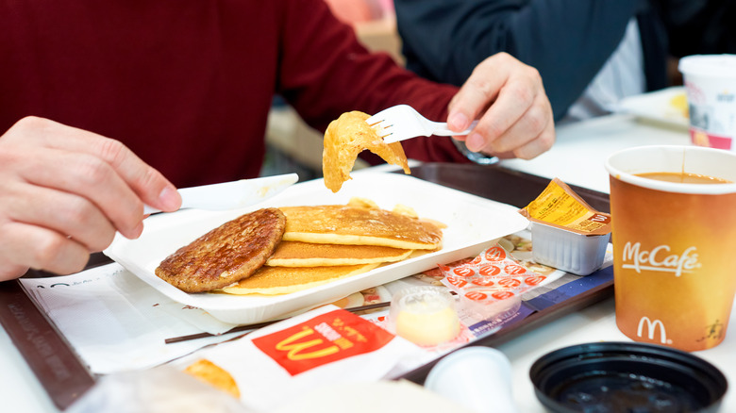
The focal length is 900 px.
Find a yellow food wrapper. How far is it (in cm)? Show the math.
Position in the image: (566, 211)
Opposite edges: (534, 200), (610, 227)
Apparent size = sqrt((610 - 534)**2 + (227 - 200)**2) = 81 px
Actual size ~ 5.5 cm
Distance from the camera = focal length * actual size / apparent size = 900 * 5.5 / 81 = 61.1 cm
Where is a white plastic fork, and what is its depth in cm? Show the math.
Position in the image: (409, 124)
Opposite edges: (365, 121), (472, 129)
Apparent size = sqrt((472 - 365)**2 + (129 - 121)**2) = 107 px
Actual size ~ 7.7 cm
Distance from the camera = focal length * actual size / apparent size = 900 * 7.7 / 107 = 64.8 cm
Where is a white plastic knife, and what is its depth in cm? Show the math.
Position in the image: (232, 192)
Opposite edges: (143, 209), (298, 179)
Apparent size = sqrt((298 - 143)**2 + (209 - 179)**2) = 158 px
Actual size ~ 10.8 cm
Distance from the camera = focal length * actual size / apparent size = 900 * 10.8 / 158 = 61.5 cm
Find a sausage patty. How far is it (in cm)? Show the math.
Position in the image: (225, 253)
Opposite edges: (167, 282), (285, 222)
Apparent size = sqrt((285 - 167)**2 + (282 - 222)**2) = 132 px
Actual size ~ 8.7 cm
Distance from the camera = focal length * actual size / apparent size = 900 * 8.7 / 132 = 59.3 cm
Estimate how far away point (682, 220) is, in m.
0.483
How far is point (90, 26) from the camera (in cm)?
77.0
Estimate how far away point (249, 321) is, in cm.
53.9
